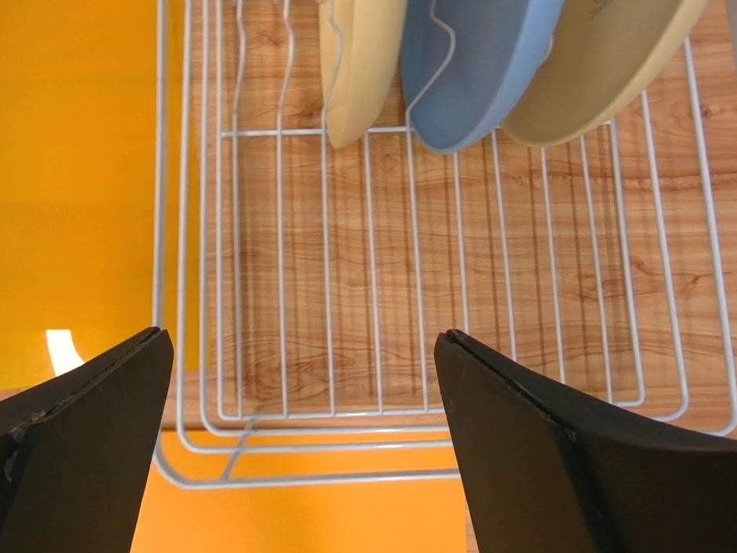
Q1. Moving the yellow folder at (1, 144) horizontally to reach the light blue plate at (505, 28): right or left?
A1. Right

Q2. Based on the image, should the gripper go left or right to approach the tan plate at (620, 36)?
A2. Right

Q3. The light blue plate at (505, 28) is where the yellow folder at (1, 144) needs to go. Does it have to move closer to the camera or farther from the camera?
A3. Closer

